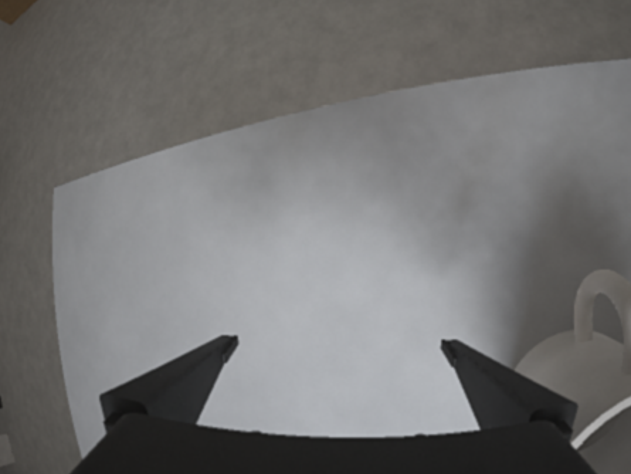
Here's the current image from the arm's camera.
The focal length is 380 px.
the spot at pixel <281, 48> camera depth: 43.5in
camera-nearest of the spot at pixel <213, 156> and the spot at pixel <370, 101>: the spot at pixel <370, 101>
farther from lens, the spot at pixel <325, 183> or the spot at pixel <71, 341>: the spot at pixel <71, 341>
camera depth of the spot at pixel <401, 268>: 8.5in
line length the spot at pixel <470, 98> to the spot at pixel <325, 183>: 4.1in
